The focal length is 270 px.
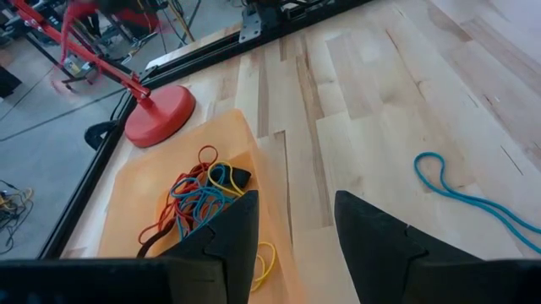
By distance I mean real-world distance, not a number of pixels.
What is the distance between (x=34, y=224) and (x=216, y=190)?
2.518 m

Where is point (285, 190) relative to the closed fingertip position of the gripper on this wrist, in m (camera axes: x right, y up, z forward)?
(0.004, -0.023, 0.209)

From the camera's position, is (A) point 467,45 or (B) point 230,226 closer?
(B) point 230,226

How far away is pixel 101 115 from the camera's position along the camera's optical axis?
284.6 cm

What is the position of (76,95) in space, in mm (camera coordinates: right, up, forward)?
(-2569, 780, 3543)

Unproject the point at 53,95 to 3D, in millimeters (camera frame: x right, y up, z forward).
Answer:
(-3116, 835, 3846)

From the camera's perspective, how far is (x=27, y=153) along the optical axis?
2.956m

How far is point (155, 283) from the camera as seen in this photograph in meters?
0.035

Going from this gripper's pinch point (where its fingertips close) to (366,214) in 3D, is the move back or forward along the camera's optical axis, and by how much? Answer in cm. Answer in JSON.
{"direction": "back", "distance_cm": 2.7}

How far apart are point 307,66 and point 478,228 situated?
338 millimetres

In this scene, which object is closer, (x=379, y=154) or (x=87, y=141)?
(x=379, y=154)

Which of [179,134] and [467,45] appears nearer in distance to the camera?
[467,45]

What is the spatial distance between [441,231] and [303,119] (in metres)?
0.216

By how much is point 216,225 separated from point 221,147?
319mm

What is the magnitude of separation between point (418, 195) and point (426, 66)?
0.636 feet

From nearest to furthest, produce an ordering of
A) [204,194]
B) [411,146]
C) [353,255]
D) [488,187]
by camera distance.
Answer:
[353,255], [488,187], [411,146], [204,194]

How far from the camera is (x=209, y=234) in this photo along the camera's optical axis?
6.9cm

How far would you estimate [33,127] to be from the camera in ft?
11.140

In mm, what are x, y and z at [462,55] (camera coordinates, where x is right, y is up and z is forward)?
(240, 125, 342)

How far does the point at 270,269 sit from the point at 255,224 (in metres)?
0.192

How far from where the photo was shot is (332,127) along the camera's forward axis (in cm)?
35.2

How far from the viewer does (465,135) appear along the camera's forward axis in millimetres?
273

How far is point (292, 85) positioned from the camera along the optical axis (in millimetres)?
443

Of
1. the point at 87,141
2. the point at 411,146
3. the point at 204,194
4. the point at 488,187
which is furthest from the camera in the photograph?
the point at 87,141

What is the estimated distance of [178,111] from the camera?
0.489 metres

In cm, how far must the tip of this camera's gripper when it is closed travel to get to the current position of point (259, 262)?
18.7

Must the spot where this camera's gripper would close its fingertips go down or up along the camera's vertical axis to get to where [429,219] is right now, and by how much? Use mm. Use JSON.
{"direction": "down", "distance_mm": 38}
